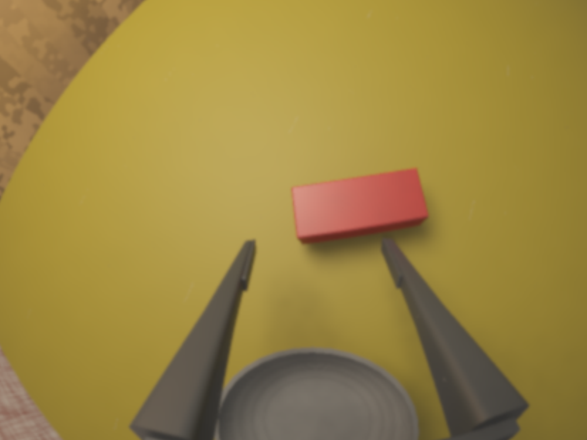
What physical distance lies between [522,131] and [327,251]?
0.200m

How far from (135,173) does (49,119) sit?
209mm

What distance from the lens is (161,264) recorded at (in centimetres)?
23.1

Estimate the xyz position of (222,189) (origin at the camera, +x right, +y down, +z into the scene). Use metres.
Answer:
(-0.056, -0.023, 0.237)

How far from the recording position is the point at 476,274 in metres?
0.191

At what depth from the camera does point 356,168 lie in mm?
224

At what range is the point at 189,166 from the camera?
0.247 m

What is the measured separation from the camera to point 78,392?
0.704 feet

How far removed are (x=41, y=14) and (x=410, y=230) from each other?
21.87 inches

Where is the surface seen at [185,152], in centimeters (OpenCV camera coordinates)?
(-9.5, -5.7, 25.1)

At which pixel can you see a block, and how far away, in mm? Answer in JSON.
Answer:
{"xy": [358, 206], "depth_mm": 188}

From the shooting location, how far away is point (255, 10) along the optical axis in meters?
0.284

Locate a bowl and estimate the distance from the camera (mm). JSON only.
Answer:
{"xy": [314, 406], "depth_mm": 186}

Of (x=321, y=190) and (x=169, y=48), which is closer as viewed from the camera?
(x=321, y=190)

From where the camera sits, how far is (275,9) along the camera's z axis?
0.280 metres

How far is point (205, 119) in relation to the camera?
0.839 ft

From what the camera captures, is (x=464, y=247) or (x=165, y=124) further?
(x=165, y=124)

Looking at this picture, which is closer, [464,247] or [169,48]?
[464,247]
